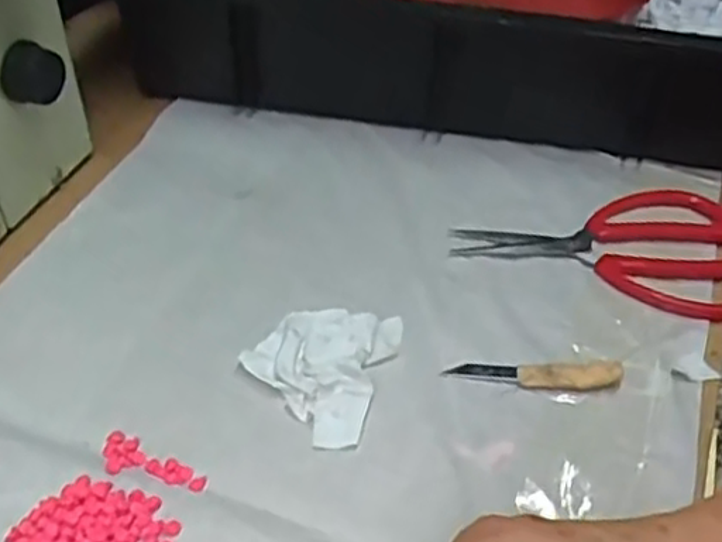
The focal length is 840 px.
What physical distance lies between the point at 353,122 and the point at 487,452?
0.272 m

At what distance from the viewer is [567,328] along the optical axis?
43.4cm

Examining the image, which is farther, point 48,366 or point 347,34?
point 347,34

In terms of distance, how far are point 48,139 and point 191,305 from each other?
13.7 cm

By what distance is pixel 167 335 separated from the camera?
43.1 cm

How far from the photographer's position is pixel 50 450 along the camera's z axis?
1.246ft

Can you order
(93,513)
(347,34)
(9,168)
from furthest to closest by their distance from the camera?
(347,34) > (9,168) > (93,513)

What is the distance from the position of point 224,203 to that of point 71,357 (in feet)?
0.449

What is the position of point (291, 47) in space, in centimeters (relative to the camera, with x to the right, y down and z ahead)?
(-4.4, -14.2, 54.3)

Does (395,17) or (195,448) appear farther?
(395,17)

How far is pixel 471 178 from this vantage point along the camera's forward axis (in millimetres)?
527

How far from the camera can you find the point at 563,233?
18.92 inches

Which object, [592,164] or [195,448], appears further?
[592,164]

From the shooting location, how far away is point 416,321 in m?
0.431

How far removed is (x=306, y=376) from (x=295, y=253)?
0.100 metres

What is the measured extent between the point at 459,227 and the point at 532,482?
0.553 ft

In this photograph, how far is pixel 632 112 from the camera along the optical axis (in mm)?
526

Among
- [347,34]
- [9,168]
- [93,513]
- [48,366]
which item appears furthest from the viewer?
[347,34]

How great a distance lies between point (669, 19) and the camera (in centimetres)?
69.6

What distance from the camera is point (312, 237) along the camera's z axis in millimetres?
489

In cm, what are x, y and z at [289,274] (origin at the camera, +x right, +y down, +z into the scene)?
(-3.9, 0.2, 46.3)

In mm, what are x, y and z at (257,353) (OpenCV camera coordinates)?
(-51, 41, 416)

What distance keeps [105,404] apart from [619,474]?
0.786 feet
